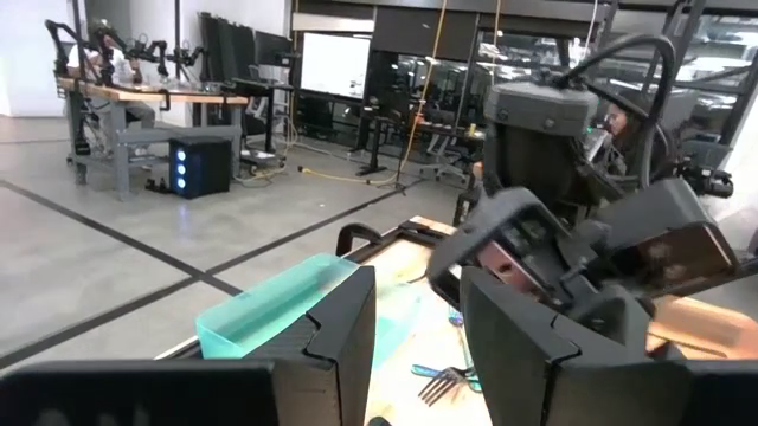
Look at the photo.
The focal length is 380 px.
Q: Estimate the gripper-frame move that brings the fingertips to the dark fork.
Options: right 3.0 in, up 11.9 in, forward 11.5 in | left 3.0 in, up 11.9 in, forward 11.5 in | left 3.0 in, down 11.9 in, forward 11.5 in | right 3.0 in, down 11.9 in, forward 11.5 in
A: right 3.0 in, down 11.9 in, forward 11.5 in
